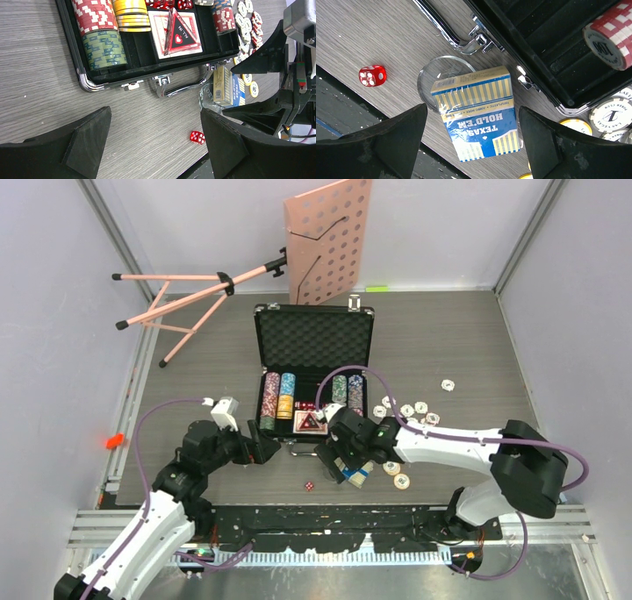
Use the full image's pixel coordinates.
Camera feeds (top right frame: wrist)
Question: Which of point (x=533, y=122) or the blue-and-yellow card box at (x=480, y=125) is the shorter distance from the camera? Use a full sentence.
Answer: Of the two, point (x=533, y=122) and the blue-and-yellow card box at (x=480, y=125), the one nearest the camera is point (x=533, y=122).

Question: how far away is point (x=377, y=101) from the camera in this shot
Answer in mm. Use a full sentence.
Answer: In this image, the depth of point (x=377, y=101) is roughly 185 mm.

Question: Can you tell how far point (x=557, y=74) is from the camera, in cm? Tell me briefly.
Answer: Point (x=557, y=74) sits 14.0 cm from the camera.

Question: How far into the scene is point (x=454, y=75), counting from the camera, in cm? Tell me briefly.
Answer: The range from the camera to point (x=454, y=75) is 16.2 cm.

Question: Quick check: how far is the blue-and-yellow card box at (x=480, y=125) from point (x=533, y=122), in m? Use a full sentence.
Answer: The vector from the blue-and-yellow card box at (x=480, y=125) to point (x=533, y=122) has a length of 0.052 m.

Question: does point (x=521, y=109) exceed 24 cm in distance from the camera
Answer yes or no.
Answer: no

